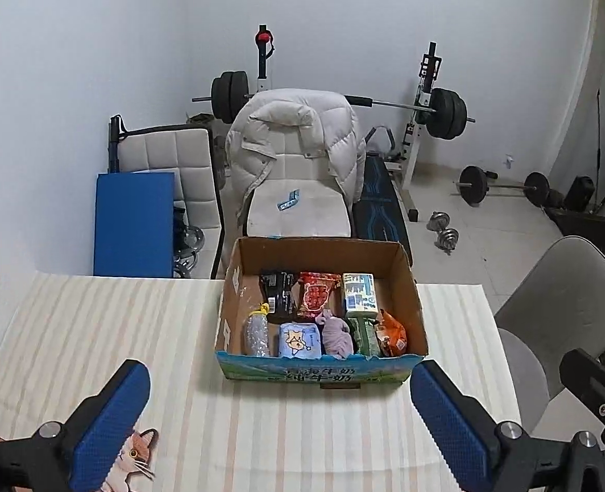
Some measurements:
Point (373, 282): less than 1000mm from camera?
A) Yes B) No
A) Yes
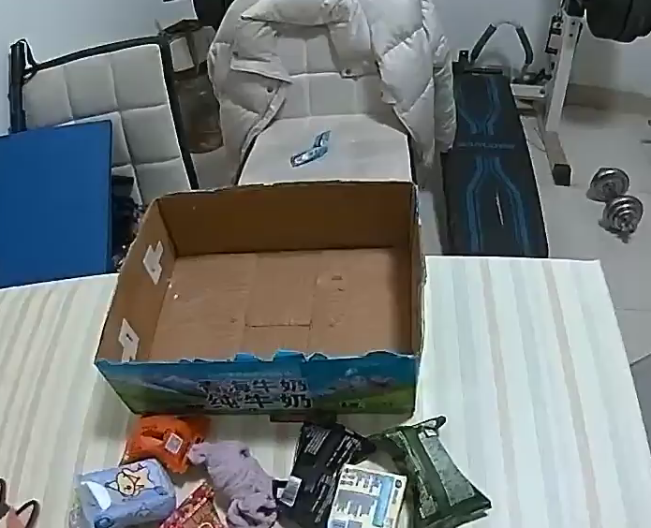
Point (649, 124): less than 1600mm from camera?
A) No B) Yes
A) No
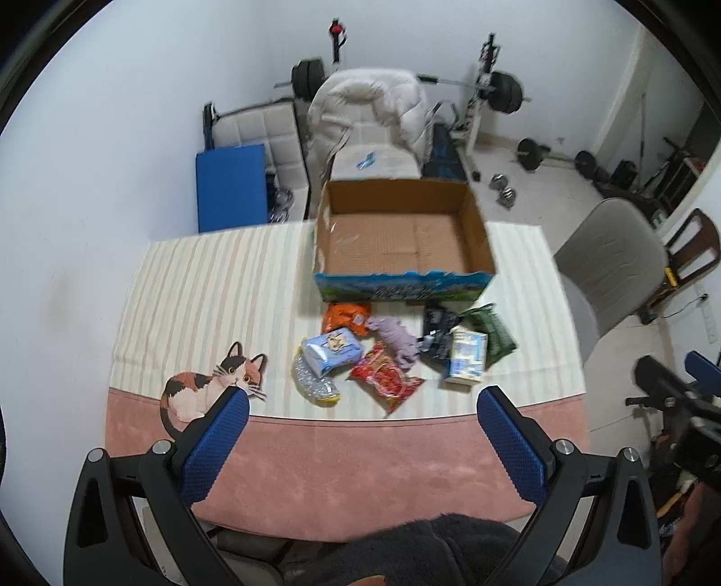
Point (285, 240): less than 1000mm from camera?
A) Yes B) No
A) Yes
